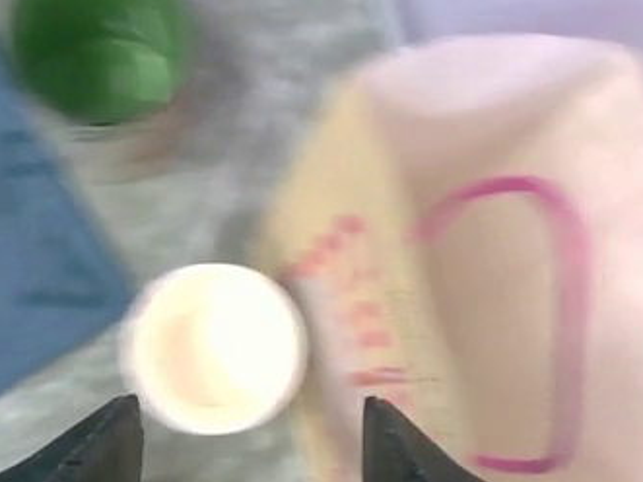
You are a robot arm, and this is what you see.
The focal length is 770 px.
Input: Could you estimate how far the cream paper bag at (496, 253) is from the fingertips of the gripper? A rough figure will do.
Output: 247 mm
